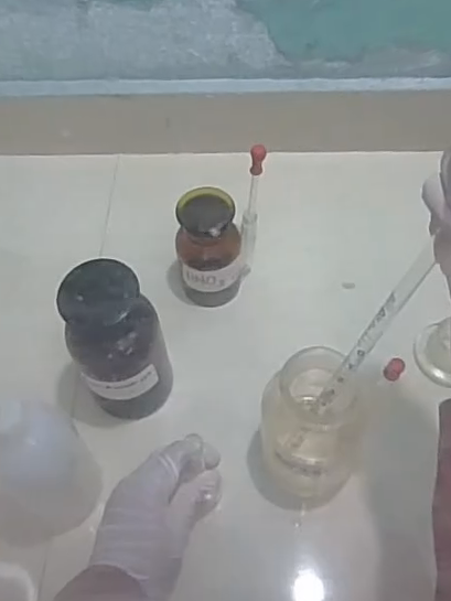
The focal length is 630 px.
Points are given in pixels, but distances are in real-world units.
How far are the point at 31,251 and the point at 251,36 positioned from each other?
36.8cm

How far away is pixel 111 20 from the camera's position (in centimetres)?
68.1

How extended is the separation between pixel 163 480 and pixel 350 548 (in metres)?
0.192

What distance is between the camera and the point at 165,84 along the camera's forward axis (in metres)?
0.763

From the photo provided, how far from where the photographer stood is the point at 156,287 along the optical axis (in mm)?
704

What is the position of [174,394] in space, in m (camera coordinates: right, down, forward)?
(-0.052, 0.093, 0.645)

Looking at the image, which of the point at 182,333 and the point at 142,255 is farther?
the point at 142,255

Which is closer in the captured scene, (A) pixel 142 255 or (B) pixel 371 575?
(B) pixel 371 575

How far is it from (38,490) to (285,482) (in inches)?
8.83

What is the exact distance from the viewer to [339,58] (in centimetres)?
71.7

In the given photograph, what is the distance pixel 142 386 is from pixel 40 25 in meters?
0.429

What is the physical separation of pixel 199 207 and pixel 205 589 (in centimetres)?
33.8

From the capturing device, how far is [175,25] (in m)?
0.687

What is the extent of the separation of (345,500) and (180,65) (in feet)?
1.673

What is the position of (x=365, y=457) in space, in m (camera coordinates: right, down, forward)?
(0.126, 0.140, 0.587)

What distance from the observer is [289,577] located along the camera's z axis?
567mm

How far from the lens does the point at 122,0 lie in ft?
2.168

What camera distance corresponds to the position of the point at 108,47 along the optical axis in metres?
0.711

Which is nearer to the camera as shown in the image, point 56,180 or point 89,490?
point 89,490

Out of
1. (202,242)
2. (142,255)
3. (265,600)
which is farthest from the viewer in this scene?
(142,255)

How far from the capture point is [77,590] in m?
0.487

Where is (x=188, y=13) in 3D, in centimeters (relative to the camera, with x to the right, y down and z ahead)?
(-4.2, -31.9, 67.3)

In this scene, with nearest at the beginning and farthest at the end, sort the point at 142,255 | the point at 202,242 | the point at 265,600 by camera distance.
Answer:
the point at 265,600 < the point at 202,242 < the point at 142,255
